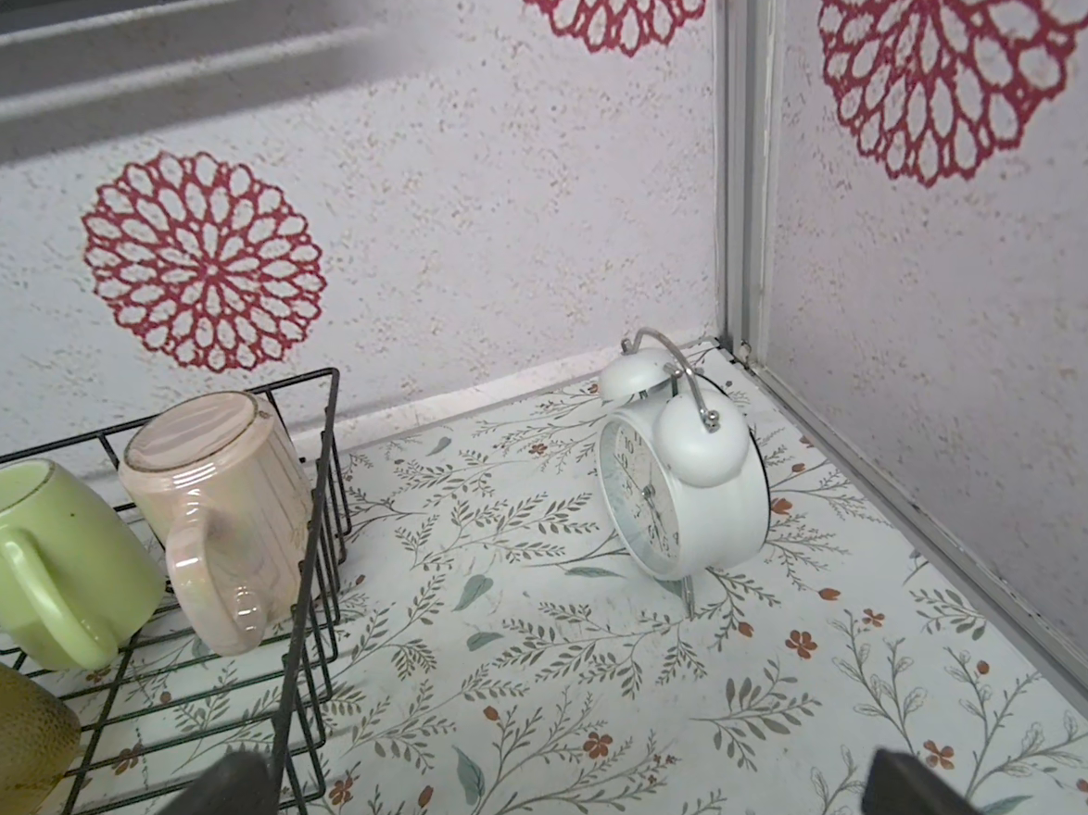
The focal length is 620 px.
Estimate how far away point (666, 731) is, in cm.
33.0
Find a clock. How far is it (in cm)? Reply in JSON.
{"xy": [680, 458], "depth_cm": 31.7}
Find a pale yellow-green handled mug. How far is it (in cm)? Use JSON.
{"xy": [62, 574], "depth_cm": 35.9}
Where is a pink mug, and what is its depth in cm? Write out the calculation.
Position in the image: (210, 466)
Endpoints: (179, 404), (281, 620)
Size in pixels = sqrt((281 - 179)**2 + (620 - 404)**2) = 239 px
Physical size ~ 13.4 cm
Distance = focal length * physical size / size in pixels = 620 * 13.4 / 239 = 34.8 cm
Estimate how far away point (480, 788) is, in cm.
32.2
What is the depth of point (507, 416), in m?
0.575
